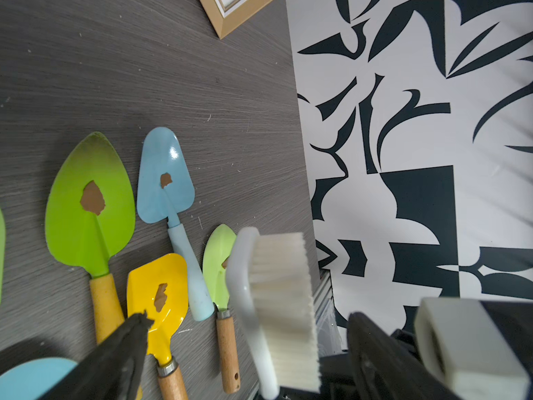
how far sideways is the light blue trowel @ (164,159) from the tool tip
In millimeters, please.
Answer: The left/right displacement of the light blue trowel @ (164,159) relative to the tool tip is 82 mm left.
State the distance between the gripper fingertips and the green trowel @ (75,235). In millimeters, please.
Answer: The distance from the fingertips to the green trowel @ (75,235) is 159 mm.
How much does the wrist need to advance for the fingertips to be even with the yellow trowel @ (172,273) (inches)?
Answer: Moving straight along its axis, the tool tip reaches the level of the yellow trowel @ (172,273) after 4.6 in.
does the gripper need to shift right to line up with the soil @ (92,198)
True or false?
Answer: False.
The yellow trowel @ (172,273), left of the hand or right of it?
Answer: Relative to the end effector, the yellow trowel @ (172,273) falls on the left.
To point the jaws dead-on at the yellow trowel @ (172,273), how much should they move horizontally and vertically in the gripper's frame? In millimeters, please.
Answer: Aligning the claw with the yellow trowel @ (172,273) in the tool frame takes 73 mm left and 86 mm down.
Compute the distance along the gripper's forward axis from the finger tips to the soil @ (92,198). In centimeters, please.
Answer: Counting only the direction the gripper points, the soil @ (92,198) is ahead of the jaw tips by 10.8 cm.
